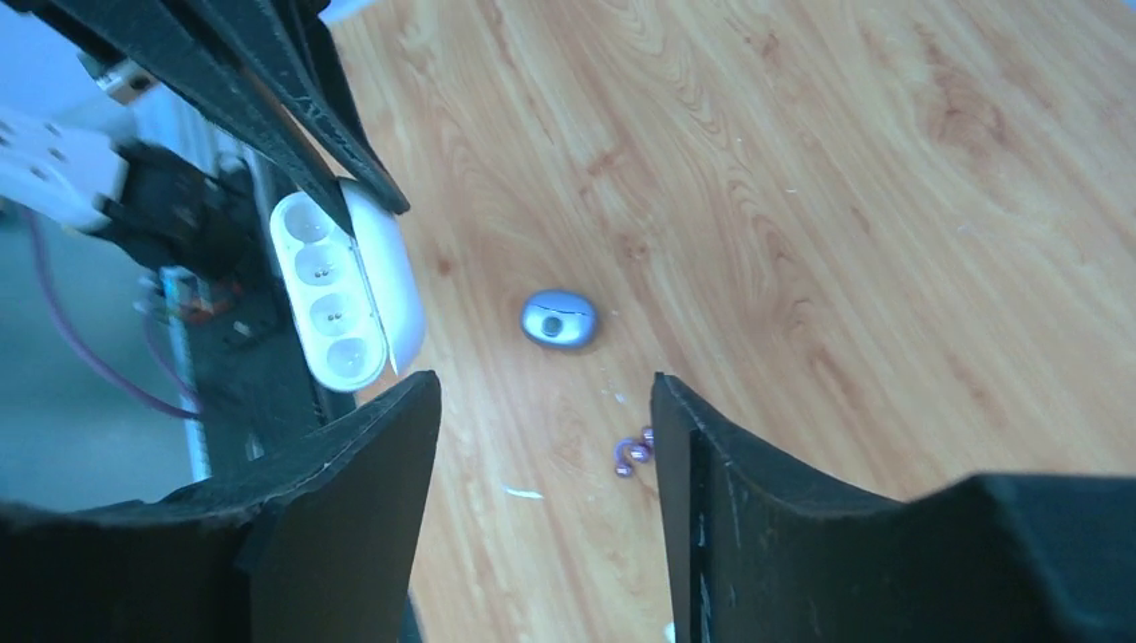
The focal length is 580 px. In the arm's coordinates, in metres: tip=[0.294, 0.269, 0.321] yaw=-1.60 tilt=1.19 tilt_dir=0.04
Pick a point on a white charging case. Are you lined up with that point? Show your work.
White charging case: pixel (348, 275)
Spot straight below the gripper: (633, 462)
Error right in the image ~ -0.066 m
Error up in the image ~ 0.042 m
Image right, in the arm's axes = (cos(yaw), sin(yaw)) = (cos(-1.60), sin(-1.60)) = (-0.029, -1.000)
Image up, in the arm's axes = (-sin(yaw), cos(yaw)) = (1.000, -0.029)
Move = error right * image right + error up * image up = -0.066 * (-0.029, -1.000) + 0.042 * (1.000, -0.029) = (0.044, 0.065) m
Goal = tip + move = (0.294, 0.269) + (0.044, 0.065) = (0.338, 0.334) m
Length of the move = sqrt(0.044**2 + 0.065**2) = 0.078 m
Lined up (within 0.02 m)? 0.078 >= 0.02, so no
